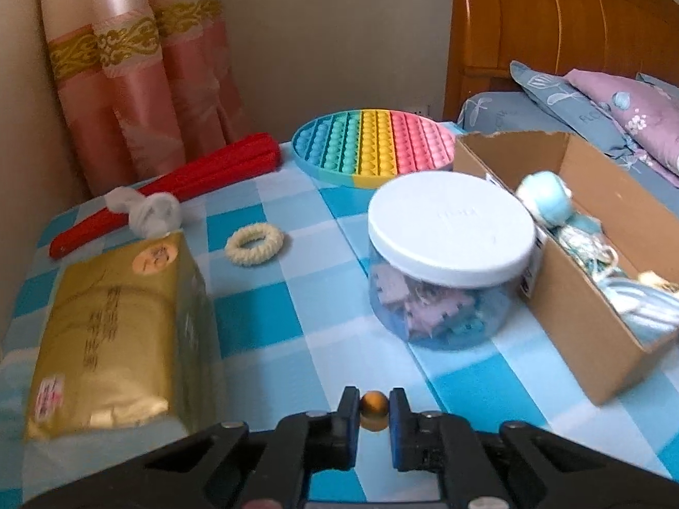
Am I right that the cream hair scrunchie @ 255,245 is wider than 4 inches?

no

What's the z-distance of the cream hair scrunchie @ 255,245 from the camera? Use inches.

approx. 11.9 inches

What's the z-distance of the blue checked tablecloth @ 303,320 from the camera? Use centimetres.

approx. 25.1 centimetres

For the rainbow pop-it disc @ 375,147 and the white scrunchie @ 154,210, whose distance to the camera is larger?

the rainbow pop-it disc

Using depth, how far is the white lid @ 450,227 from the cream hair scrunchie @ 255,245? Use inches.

approx. 6.7 inches

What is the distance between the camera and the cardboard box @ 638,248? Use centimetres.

approx. 27.6 centimetres

